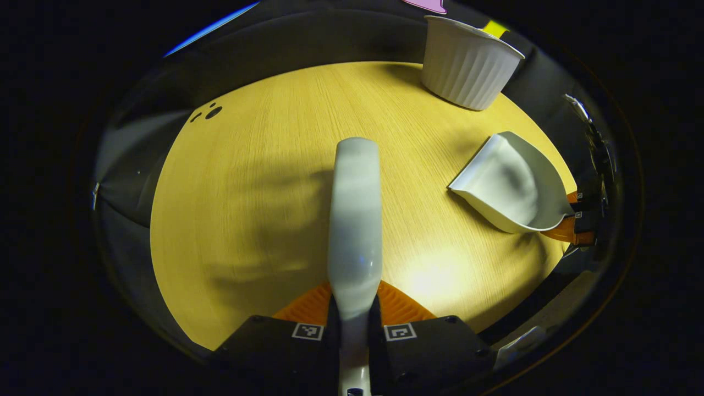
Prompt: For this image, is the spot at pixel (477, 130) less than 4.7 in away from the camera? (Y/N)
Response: N

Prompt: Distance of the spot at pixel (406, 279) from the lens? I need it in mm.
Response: 158 mm

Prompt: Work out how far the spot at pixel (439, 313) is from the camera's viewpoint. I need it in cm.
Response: 14.0 cm

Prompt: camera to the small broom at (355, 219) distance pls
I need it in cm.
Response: 9.6 cm

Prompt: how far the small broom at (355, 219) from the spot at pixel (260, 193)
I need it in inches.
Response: 5.8 in

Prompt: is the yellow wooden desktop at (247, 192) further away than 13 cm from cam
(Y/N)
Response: Y

